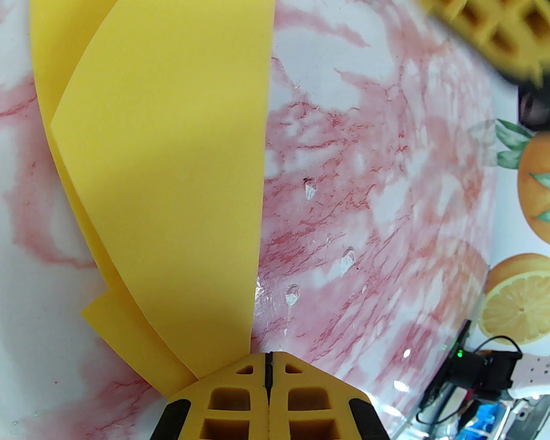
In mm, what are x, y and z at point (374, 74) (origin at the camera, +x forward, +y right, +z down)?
(111, 48, -65)

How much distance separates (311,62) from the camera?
0.087 metres

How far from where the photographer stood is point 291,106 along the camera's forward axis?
3.33 inches

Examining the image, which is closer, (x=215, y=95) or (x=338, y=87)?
(x=215, y=95)

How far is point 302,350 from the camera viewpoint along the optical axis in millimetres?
106

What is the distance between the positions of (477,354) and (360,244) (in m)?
0.443

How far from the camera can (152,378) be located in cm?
6.7

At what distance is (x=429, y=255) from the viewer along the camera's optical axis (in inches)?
7.07

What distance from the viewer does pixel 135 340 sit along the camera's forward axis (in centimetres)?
6.4

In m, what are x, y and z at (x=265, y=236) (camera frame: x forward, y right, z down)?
(0.086, 0.000, 0.005)

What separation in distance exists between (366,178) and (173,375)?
0.101 m

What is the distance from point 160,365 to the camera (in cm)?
6.8

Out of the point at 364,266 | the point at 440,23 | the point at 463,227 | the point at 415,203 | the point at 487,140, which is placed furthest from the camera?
the point at 487,140

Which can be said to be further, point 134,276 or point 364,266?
point 364,266

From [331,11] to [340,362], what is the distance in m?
0.156

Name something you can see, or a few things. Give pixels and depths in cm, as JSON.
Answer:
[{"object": "curved layers", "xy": [171, 171], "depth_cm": 6.3}]

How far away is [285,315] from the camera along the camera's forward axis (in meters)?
0.096

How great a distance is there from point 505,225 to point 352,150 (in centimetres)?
62.9
